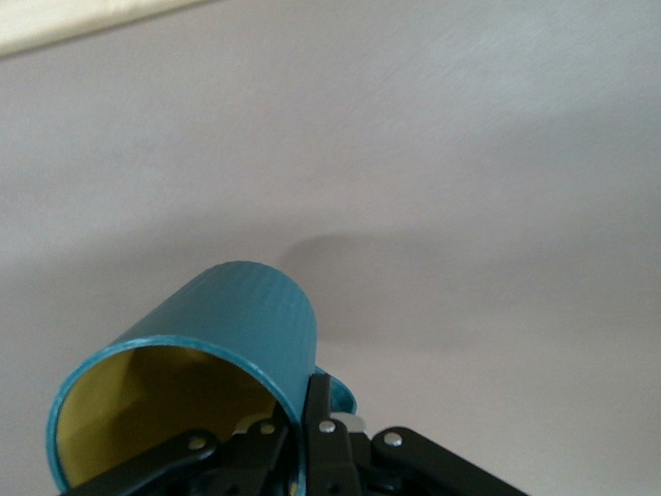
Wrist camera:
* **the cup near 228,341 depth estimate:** 12.3 cm
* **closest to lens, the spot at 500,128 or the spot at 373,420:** the spot at 500,128
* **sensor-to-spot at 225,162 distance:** 25.5 cm
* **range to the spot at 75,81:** 24.4 cm
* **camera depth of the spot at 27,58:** 24.2 cm
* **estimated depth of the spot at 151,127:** 24.9 cm
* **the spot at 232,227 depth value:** 26.5 cm
